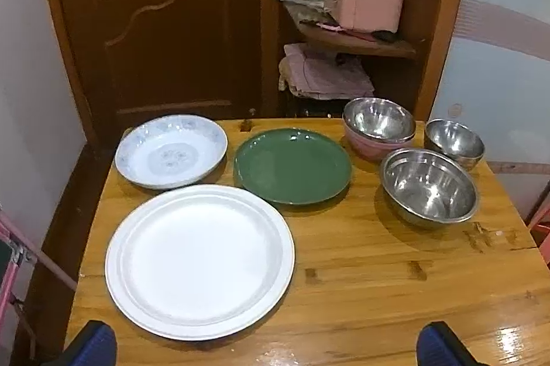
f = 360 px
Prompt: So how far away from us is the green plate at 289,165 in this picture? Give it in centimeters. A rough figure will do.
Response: It's 54 cm away.

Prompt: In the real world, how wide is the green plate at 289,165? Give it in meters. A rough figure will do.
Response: Close to 0.17 m.

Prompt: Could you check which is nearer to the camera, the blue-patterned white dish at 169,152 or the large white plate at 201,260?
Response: That would be the large white plate.

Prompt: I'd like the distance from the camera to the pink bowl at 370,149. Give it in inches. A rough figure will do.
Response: Looks like 21 in.

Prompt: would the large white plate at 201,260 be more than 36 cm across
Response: No

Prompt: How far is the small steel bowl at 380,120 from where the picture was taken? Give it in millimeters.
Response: 564 mm, roughly.

